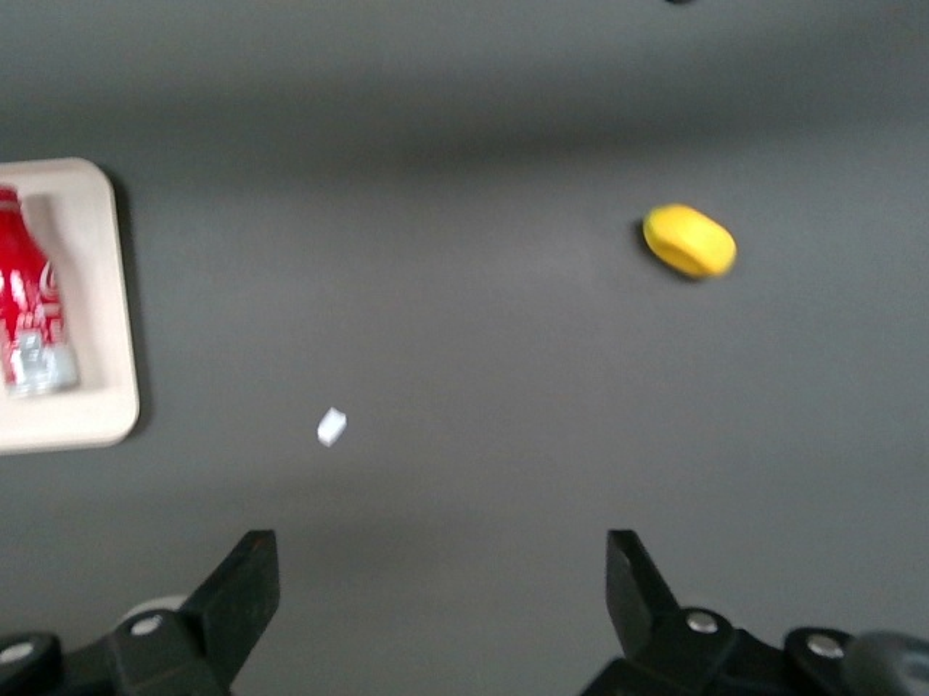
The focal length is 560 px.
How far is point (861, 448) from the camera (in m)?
0.55
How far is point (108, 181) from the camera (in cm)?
53.4
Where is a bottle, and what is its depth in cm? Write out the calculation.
Position in the image: (37, 355)
Opposite edges: (2, 184), (44, 392)
Span in pixels = sqrt((44 - 2)^2 + (392 - 184)^2) = 212 px
Real span: about 19.6 cm
Depth = focal length * real span / span in pixels = 560 * 19.6 / 212 = 51.8 cm
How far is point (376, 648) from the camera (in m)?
0.56
